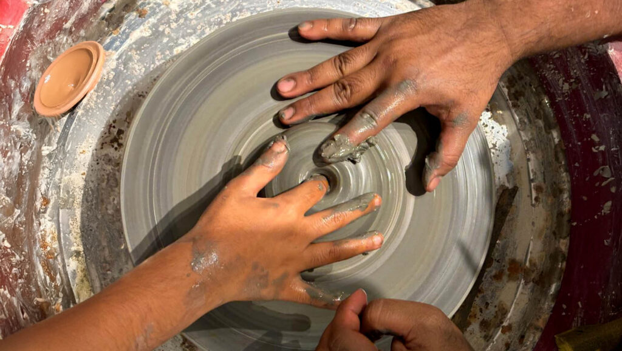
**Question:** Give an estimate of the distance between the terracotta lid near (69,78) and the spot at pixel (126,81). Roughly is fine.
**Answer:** 51mm

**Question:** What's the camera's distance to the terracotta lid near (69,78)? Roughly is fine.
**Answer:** 453mm

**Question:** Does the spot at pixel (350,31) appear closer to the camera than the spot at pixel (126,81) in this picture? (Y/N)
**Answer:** Y

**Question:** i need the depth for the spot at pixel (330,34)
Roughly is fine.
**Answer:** 383mm

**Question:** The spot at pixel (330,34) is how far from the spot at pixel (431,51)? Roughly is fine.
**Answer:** 74mm

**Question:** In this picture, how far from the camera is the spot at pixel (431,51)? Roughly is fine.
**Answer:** 364mm

